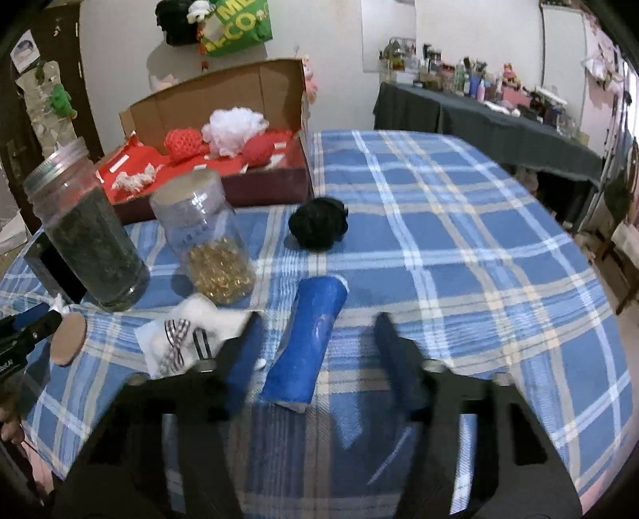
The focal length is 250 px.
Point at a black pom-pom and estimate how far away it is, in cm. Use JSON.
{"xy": [318, 224], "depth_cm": 16.4}
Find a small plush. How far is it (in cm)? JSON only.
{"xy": [188, 339], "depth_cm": 11.1}
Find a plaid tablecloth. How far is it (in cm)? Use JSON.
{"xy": [459, 240], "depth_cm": 17.5}
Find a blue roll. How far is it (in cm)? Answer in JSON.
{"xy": [308, 339], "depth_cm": 11.3}
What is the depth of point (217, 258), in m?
0.128
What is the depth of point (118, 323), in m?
0.134
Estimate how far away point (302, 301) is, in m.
0.130
